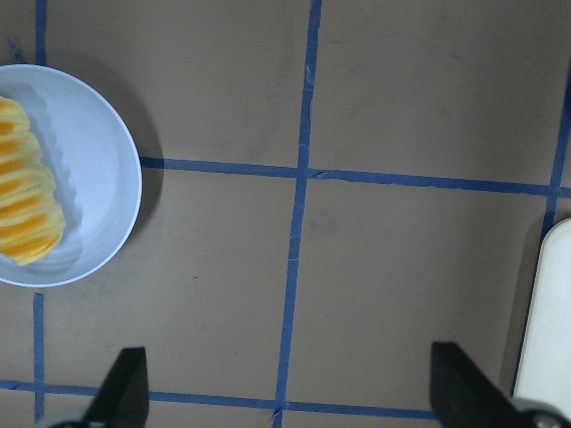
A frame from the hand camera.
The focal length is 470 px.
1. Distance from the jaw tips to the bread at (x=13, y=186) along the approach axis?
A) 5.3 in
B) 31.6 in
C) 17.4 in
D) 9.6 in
D
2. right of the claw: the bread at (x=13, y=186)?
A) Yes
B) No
B
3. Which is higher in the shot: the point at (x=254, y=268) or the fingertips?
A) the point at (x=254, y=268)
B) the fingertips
A
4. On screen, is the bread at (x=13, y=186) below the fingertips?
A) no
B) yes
A
